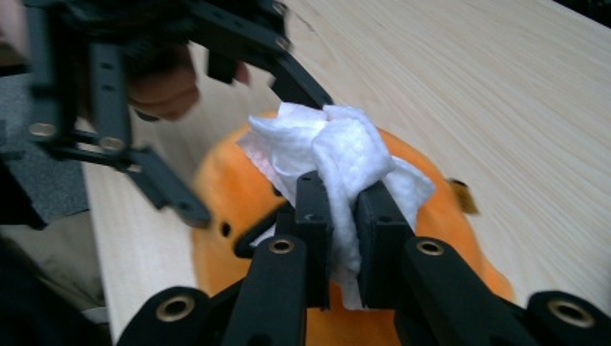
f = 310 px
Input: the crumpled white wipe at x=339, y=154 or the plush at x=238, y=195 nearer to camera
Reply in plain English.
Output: Comparing how far the crumpled white wipe at x=339, y=154 and the plush at x=238, y=195 are from the camera, the nearer is the crumpled white wipe.
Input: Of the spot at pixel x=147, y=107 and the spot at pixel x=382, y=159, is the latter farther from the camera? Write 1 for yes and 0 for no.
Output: 0
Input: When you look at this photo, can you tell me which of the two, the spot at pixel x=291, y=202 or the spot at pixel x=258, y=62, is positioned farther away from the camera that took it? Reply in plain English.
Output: Between the spot at pixel x=291, y=202 and the spot at pixel x=258, y=62, the more distant from the lens is the spot at pixel x=258, y=62.
